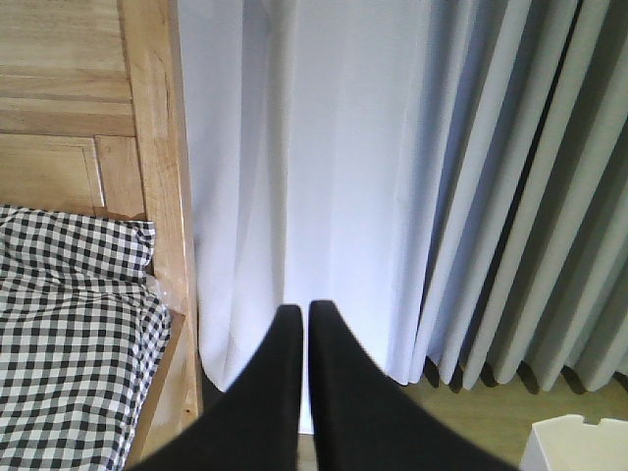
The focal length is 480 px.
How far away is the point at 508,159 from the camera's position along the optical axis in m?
0.973

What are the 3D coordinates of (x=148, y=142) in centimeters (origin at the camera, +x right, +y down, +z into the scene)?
(-23.4, -11.1, 74.0)

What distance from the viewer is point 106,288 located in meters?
0.752

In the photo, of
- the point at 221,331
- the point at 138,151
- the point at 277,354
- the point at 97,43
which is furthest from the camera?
the point at 221,331

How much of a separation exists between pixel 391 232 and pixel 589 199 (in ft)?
1.465

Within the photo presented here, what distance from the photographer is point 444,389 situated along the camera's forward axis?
4.279 ft

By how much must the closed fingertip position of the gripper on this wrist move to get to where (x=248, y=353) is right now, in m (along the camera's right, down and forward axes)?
(-0.110, 0.242, 0.852)

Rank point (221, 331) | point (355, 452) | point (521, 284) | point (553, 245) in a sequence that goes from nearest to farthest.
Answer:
point (355, 452)
point (221, 331)
point (553, 245)
point (521, 284)

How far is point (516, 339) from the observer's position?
3.972ft

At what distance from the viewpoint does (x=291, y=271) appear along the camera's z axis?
0.902 m

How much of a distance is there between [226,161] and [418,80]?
1.181 feet

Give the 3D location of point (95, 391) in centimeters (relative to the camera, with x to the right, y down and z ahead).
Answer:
(-25.1, 21.0, 59.5)

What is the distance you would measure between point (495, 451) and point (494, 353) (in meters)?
0.237

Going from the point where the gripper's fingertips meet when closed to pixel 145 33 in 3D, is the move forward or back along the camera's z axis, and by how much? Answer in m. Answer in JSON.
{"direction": "forward", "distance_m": 0.548}

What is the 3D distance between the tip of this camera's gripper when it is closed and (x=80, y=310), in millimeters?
633

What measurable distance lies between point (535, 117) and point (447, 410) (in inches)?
29.48

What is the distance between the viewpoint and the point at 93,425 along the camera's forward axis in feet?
1.855

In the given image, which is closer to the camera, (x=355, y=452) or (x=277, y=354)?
(x=355, y=452)

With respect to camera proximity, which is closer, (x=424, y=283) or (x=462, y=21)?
(x=462, y=21)

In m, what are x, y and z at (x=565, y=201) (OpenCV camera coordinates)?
(0.541, -0.031, 1.026)

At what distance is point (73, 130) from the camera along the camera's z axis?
0.742 m

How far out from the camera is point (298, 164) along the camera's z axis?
2.724ft

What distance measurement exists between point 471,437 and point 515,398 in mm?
192

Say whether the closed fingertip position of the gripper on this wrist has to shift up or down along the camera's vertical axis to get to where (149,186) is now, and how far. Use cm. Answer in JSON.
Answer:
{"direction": "up", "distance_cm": 7.7}

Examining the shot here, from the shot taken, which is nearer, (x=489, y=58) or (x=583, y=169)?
(x=489, y=58)

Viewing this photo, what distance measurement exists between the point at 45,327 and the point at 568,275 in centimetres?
109.1

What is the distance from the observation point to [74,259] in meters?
0.767
